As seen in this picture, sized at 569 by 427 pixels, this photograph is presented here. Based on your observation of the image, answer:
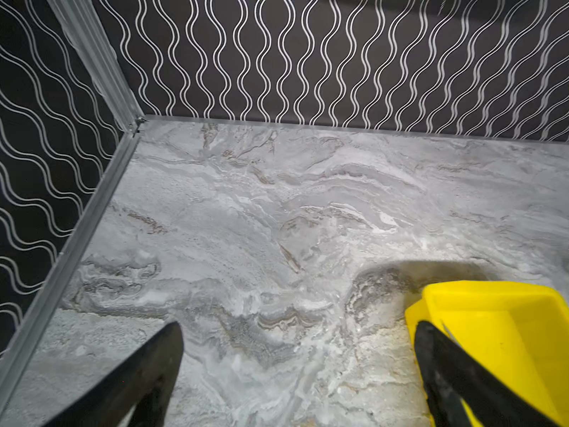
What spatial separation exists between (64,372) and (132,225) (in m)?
0.18

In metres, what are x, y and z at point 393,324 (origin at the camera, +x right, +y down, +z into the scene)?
(0.150, 0.141, 0.323)

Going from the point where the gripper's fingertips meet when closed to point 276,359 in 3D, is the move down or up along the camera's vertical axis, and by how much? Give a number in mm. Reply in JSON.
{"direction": "down", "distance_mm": 118}

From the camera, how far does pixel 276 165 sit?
0.47 meters

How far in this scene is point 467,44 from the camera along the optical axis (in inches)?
16.79

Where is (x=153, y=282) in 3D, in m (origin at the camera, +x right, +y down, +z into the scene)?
(-0.177, 0.087, 0.345)

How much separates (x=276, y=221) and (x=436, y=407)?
32.9 centimetres

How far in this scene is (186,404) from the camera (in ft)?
0.91

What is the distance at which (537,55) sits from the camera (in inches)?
17.04

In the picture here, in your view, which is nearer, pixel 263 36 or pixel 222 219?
pixel 222 219

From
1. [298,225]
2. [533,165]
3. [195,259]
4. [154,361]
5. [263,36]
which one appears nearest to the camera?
[154,361]

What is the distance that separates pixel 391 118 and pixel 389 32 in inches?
6.97

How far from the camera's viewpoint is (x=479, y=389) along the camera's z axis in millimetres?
63

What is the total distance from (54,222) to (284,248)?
35.7 cm

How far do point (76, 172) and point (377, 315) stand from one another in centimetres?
53.2

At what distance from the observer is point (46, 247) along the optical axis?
15.26 inches

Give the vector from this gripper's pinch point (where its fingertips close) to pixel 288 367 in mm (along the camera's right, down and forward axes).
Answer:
(0, 125, 200)

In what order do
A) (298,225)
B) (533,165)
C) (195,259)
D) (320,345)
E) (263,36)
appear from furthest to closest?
(533,165), (263,36), (298,225), (195,259), (320,345)

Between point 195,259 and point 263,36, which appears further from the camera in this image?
point 263,36

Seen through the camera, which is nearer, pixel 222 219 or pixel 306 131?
pixel 222 219

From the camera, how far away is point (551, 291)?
0.903 ft

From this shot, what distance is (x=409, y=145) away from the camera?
20.26 inches

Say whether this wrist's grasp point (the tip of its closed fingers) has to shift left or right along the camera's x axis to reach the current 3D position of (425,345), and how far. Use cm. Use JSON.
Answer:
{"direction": "right", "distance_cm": 4.7}

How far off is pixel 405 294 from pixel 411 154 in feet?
0.98

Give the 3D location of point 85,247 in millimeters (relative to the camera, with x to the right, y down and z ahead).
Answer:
(-287, 45, 373)

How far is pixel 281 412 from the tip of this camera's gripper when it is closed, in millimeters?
238

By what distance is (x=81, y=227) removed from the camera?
42.1cm
